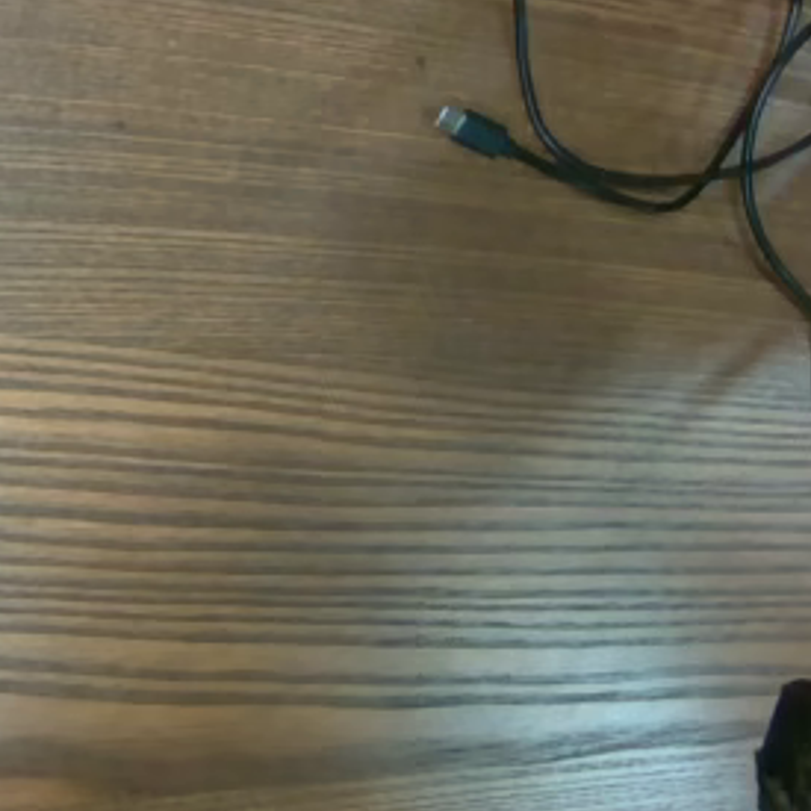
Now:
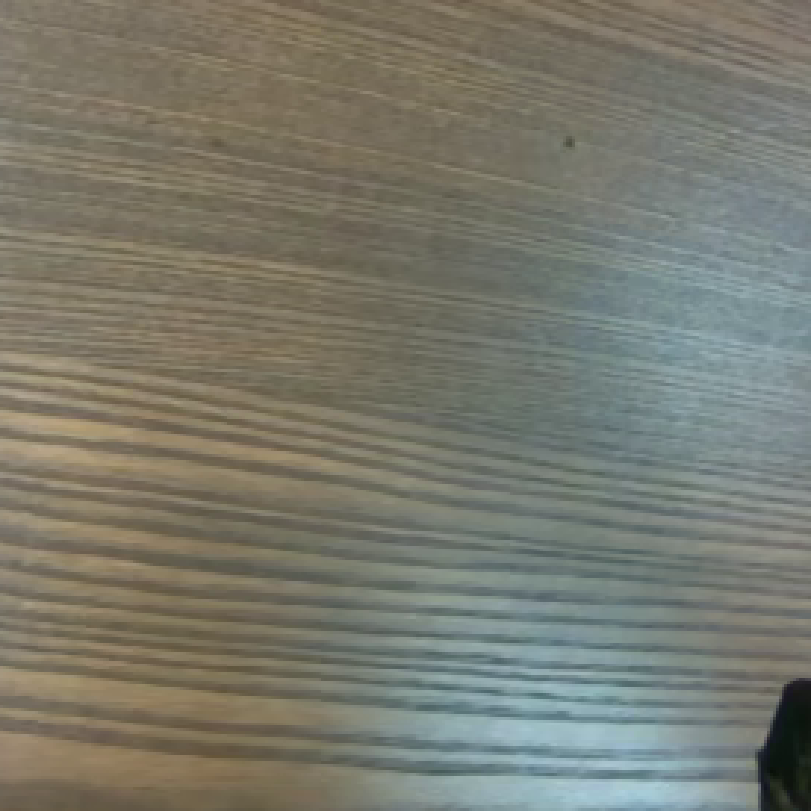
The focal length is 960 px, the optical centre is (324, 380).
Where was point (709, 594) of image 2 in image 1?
[648, 514]
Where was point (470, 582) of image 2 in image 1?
[411, 518]
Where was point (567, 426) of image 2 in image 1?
[486, 361]
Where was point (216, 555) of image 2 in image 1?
[163, 510]
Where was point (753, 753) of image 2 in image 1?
[715, 668]
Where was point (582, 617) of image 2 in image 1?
[526, 545]
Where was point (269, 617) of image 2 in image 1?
[221, 566]
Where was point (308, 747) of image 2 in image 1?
[274, 689]
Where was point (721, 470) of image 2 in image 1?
[642, 393]
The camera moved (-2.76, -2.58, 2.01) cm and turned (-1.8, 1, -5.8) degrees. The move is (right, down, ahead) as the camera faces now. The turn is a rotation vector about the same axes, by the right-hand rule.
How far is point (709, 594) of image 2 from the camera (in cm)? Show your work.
Same point in image 1: (648, 514)
Lens distortion: small
Corrected for the turn = (648, 514) rotated by (1.8, -1, 5.8) degrees = (615, 514)
Parallax in x = 615 − 709 = -94 px
Pixels from centre = 615 − 324 = 291 px
Depth = (focal length × move right − pixels from centre × move ahead) / parallax = (960 × (-2.76) − 291 × 2.01) / (-94) = (-2649.6 − 584.91) / (-94) = -3234.51 / (-94) = 34.4 cm
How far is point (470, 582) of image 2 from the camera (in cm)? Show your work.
Same point in image 1: (411, 518)
Lens distortion: small
Corrected for the turn = (411, 518) rotated by (1.8, -1, 5.8) degrees = (381, 494)
Parallax in x = 381 − 470 = -89 px
Pixels from centre = 381 − 324 = 57 px
Depth = (focal length × move right − pixels from centre × move ahead) / parallax = (960 × (-2.76) − 57 × 2.01) / (-89) = (-2649.6 − 114.57) / (-89) = -2764.17 / (-89) = 31.1 cm
